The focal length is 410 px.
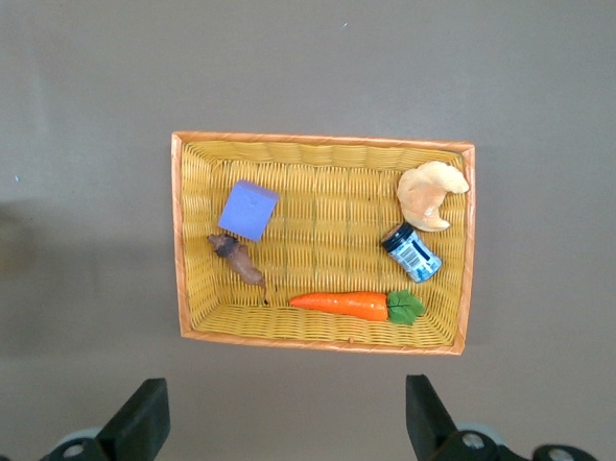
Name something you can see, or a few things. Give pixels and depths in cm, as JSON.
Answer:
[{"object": "yellow basket", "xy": [324, 140], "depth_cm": 50.8}]

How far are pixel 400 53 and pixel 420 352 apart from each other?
1.341ft

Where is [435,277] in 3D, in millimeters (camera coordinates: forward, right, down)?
(566, 181, 67)

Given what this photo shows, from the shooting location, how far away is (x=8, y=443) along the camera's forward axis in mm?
667

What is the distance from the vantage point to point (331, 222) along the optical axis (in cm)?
58.0

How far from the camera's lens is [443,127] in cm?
55.9

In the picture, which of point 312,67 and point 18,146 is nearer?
point 312,67

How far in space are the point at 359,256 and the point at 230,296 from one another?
202 mm

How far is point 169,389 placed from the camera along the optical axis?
63.6cm

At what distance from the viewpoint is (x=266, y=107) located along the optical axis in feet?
1.882

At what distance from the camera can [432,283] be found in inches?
22.43

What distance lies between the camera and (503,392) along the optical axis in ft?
1.962

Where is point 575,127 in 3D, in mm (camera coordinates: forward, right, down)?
(546, 369, -142)

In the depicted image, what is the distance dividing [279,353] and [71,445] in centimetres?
52.8

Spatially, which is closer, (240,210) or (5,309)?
(240,210)

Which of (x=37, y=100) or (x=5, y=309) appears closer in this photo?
(x=37, y=100)

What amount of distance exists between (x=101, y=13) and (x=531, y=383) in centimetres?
82.7

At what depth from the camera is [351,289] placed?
0.591 metres
